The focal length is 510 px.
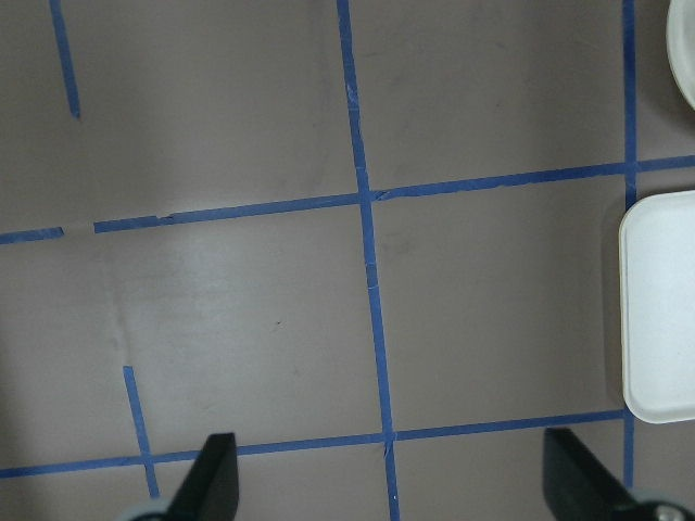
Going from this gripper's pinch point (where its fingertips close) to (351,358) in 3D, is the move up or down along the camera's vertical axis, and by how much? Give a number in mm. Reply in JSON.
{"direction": "down", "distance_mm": 38}

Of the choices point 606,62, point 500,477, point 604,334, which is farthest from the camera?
point 500,477

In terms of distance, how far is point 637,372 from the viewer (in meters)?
0.488

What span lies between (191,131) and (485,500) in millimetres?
465

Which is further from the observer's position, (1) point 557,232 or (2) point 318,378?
(2) point 318,378

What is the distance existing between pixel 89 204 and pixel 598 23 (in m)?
0.474

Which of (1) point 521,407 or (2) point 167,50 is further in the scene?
(1) point 521,407

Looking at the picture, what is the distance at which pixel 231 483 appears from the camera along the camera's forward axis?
0.140m

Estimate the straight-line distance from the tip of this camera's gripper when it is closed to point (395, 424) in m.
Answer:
0.363

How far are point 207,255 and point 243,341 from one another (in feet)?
0.294

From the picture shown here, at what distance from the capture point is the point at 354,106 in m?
0.441

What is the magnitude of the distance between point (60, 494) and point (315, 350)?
31.7 centimetres

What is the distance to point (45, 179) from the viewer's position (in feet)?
1.502

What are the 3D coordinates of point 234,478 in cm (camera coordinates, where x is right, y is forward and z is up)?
(-3.3, 14.3, -6.2)

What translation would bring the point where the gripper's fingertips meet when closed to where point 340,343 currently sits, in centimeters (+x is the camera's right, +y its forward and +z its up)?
(-2.1, 32.8, -2.3)

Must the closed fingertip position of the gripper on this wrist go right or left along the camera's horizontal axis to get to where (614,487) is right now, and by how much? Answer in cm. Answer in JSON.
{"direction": "right", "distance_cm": 4.7}

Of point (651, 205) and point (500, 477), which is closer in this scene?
point (651, 205)

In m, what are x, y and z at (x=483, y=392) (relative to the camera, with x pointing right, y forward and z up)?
(0.132, 0.497, -0.130)

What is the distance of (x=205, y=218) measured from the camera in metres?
0.464

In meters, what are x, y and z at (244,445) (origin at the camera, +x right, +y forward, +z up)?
(-0.106, 0.512, -0.188)

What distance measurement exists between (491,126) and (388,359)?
23.6 centimetres

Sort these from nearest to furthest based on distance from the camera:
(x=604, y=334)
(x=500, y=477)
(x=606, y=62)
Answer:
(x=606, y=62), (x=604, y=334), (x=500, y=477)

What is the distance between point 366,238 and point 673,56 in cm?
29.5

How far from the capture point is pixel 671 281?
1.537ft

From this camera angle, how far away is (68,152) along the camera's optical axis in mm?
452

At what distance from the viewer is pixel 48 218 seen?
46.5 cm

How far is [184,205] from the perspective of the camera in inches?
18.16
